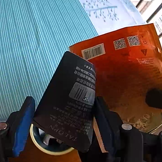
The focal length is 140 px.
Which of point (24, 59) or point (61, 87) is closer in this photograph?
point (61, 87)

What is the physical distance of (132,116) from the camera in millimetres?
138

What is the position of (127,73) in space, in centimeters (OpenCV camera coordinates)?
(4.7, -0.6, 13.5)

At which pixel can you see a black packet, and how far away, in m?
[69, 99], 0.100 m

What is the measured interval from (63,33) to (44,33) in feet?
0.13

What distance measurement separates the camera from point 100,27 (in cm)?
29.0

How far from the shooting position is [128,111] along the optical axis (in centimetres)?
13.9

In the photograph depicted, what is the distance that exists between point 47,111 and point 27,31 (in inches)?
7.68

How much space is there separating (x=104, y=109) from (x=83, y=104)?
0.02m

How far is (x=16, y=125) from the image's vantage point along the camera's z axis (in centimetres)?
7.5

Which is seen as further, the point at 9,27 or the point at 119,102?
the point at 9,27

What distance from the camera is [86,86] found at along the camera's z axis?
103 millimetres

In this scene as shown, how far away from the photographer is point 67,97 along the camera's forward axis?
3.92 inches

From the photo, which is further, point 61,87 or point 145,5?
point 145,5

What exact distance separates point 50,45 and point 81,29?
7.6 cm

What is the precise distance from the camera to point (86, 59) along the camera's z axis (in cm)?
16.1

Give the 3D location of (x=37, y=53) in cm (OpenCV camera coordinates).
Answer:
(-7.6, -4.8, 23.2)

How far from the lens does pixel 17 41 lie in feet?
0.74
